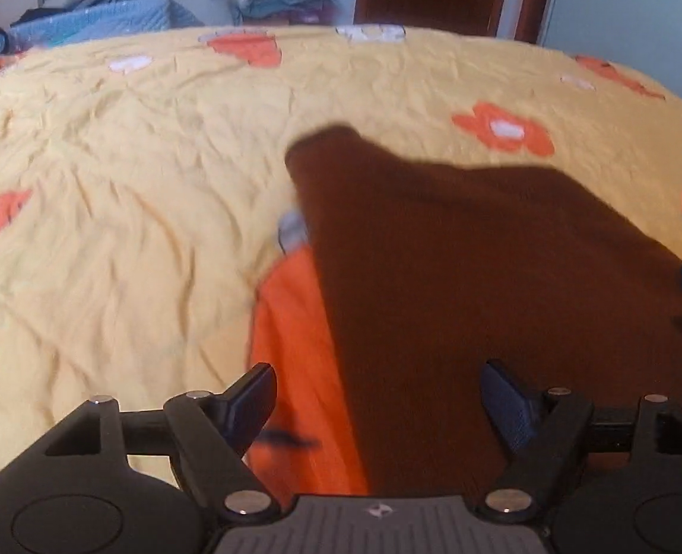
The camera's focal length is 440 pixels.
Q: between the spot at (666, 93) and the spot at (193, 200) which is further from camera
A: the spot at (666, 93)
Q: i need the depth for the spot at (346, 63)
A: around 45.3 cm
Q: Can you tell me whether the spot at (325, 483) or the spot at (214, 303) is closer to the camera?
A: the spot at (325, 483)
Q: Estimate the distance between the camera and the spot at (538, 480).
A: around 6.3 cm
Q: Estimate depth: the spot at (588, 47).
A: around 104.7 cm
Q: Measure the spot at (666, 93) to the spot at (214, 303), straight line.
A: around 77.7 cm
